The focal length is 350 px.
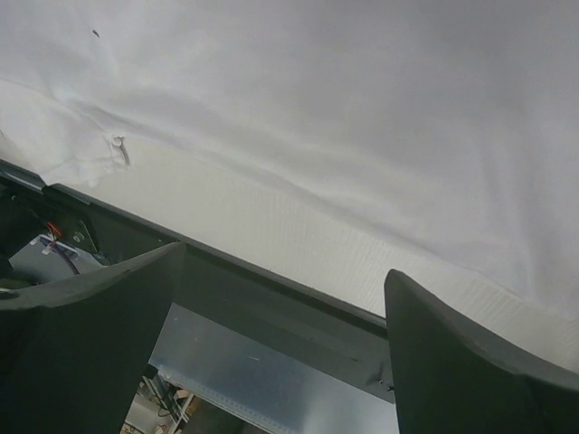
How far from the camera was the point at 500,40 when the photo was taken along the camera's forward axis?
151 mm

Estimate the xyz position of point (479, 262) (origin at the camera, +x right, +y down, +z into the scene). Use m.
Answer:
(0.132, 0.028, 0.245)

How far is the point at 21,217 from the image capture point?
0.42 meters

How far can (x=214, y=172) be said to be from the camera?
10.57 inches

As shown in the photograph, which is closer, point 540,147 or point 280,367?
point 540,147

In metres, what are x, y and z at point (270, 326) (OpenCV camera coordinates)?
(-0.025, 0.126, 0.423)

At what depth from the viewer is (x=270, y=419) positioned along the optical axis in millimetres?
743

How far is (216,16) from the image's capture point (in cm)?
18.3

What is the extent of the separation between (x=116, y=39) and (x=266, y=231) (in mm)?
171

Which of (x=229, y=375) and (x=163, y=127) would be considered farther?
(x=229, y=375)

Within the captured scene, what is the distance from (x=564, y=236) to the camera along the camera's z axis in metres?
0.21

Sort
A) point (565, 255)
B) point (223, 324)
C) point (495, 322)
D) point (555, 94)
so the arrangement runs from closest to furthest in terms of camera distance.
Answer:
1. point (555, 94)
2. point (565, 255)
3. point (495, 322)
4. point (223, 324)

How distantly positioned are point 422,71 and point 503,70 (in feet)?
0.11

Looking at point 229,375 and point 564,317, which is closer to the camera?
point 564,317

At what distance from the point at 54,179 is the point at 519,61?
39.2 cm

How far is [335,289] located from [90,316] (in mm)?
261

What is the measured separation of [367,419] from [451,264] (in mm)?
399

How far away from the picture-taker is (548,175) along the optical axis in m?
0.18

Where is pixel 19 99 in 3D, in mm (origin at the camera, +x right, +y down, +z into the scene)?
(-219, -99, 282)

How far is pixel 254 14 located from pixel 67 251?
42.6cm

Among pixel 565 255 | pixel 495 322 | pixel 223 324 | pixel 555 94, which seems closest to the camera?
pixel 555 94

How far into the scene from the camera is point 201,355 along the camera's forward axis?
599 millimetres

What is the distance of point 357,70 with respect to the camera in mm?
179
